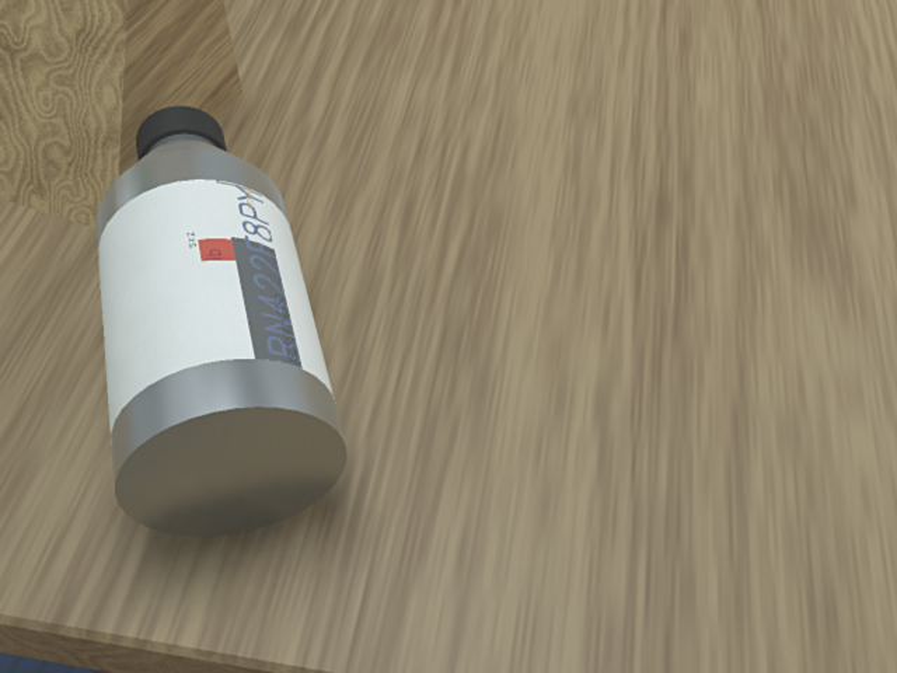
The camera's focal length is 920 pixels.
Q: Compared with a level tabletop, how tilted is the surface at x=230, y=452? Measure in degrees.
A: 90
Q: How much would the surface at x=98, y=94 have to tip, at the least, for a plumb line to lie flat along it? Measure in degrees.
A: 30
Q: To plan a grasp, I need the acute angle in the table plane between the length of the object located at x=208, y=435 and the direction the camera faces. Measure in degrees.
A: 16
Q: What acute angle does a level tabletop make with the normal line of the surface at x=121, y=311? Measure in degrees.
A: 46
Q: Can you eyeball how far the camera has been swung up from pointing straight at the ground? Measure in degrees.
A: 39
